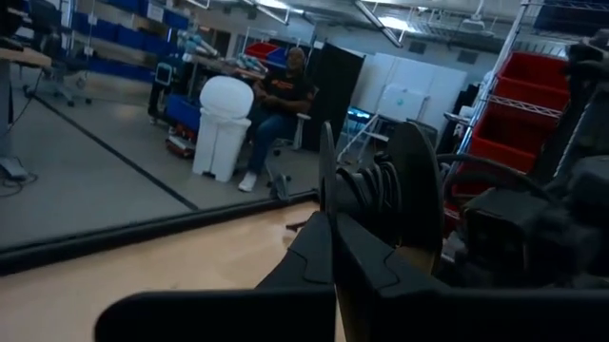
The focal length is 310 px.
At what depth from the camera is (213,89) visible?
2584 mm

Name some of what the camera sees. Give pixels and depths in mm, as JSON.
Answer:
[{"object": "puck", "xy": [404, 185], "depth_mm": 130}]

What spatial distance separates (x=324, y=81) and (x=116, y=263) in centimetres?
371.2

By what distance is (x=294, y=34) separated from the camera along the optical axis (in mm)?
5335

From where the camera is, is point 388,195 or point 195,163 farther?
point 195,163

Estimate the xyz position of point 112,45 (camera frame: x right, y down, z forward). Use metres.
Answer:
(-2.893, -1.921, 4.551)

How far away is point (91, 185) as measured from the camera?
204.4 cm

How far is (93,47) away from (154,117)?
1.68 metres

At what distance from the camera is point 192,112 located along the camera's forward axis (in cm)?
303.9

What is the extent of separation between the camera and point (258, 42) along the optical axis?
5130 millimetres

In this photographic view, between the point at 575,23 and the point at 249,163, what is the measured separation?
2.43 metres

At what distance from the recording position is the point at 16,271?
0.28 metres

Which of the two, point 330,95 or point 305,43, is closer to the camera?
point 330,95

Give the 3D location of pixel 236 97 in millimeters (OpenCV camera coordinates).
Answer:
(-586, -639, 2578)

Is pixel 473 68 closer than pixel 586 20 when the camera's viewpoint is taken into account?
No

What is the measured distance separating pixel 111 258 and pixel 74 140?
9.933 feet

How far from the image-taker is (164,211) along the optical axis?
201.2 cm

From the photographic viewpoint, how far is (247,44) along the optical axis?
5354 millimetres
